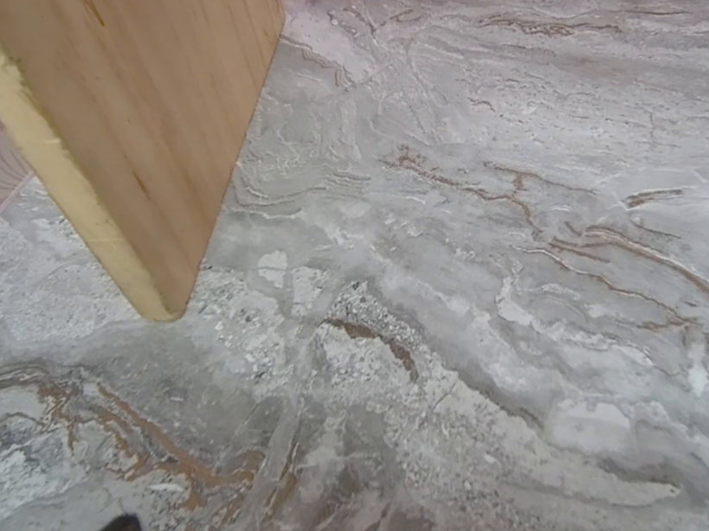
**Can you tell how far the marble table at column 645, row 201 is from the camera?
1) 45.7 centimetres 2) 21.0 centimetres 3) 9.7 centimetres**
2) 21.0 centimetres

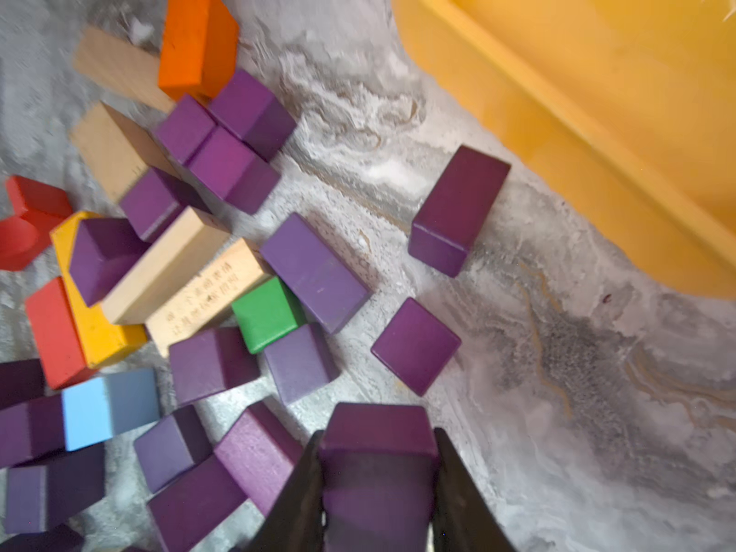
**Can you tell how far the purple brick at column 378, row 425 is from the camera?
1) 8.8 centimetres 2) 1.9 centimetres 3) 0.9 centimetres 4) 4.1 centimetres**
1) 8.8 centimetres

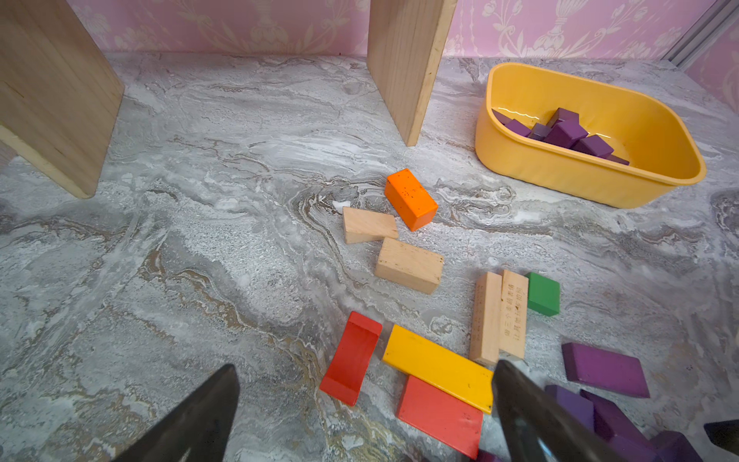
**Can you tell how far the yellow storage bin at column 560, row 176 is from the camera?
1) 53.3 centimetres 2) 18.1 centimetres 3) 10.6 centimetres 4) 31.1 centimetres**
4) 31.1 centimetres

